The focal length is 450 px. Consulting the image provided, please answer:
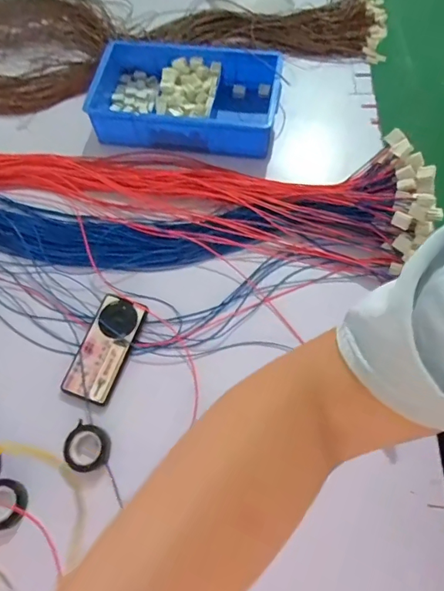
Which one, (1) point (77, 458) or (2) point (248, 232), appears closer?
(1) point (77, 458)

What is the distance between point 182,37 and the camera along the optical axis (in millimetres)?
926

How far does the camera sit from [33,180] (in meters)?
0.810

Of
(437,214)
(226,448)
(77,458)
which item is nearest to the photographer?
(226,448)

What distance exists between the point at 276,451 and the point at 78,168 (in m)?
0.694

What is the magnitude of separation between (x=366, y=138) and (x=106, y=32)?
571 mm

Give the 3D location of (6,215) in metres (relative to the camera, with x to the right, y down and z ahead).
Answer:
(-0.379, -0.141, 0.787)

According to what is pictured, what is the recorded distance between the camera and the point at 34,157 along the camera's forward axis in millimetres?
833

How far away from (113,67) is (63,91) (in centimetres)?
12.2

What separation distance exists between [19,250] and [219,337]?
37.1 cm

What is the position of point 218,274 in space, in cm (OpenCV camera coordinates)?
(-0.5, -3.5, 73.1)

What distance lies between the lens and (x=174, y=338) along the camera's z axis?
2.248 feet

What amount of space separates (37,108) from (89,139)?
0.459ft

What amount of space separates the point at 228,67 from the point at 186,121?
0.172m

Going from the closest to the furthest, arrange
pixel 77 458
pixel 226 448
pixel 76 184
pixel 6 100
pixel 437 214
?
pixel 226 448
pixel 77 458
pixel 437 214
pixel 76 184
pixel 6 100

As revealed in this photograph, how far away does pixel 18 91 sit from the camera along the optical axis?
90.1cm

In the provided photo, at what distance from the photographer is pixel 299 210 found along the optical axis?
2.438 ft

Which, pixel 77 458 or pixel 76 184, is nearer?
pixel 77 458

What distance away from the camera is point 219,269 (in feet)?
2.405

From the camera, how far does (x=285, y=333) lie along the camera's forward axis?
69.4 centimetres

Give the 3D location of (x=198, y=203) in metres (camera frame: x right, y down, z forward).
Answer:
(-0.041, -0.158, 0.768)

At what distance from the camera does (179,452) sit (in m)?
0.245

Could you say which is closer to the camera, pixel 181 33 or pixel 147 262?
pixel 147 262
